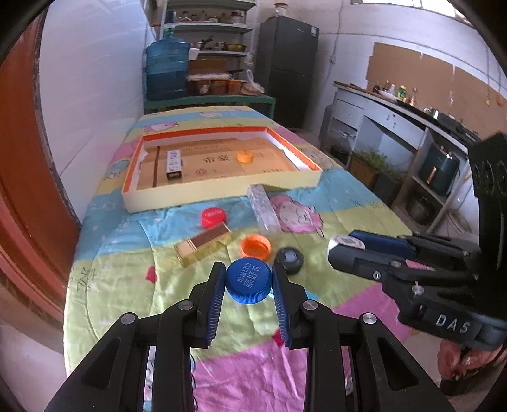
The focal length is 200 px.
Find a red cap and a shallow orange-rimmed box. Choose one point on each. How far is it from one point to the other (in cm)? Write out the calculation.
Red cap: at (214, 217), depth ≈ 22.6 cm
Shallow orange-rimmed box: at (221, 193), depth ≈ 26.2 cm
Gap across the image ≈ 3.3 cm
Depth gap = 26.2 - 22.6 = 3.6 cm
Distance = sqrt(gap across the image^2 + depth gap^2) = sqrt(3.3^2 + 3.6^2) = 4.9 cm
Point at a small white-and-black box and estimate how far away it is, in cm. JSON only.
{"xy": [173, 164], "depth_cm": 30.3}
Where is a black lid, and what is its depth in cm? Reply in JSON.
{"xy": [289, 258], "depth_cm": 19.1}
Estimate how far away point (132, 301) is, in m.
0.145
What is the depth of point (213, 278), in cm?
10.1
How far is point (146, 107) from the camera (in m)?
0.863
